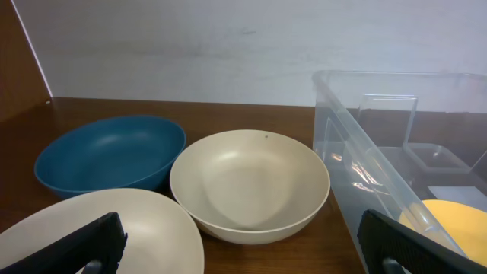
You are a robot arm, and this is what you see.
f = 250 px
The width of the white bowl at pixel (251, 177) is 18.8 centimetres.
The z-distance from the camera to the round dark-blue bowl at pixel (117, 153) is 43.0 centimetres.
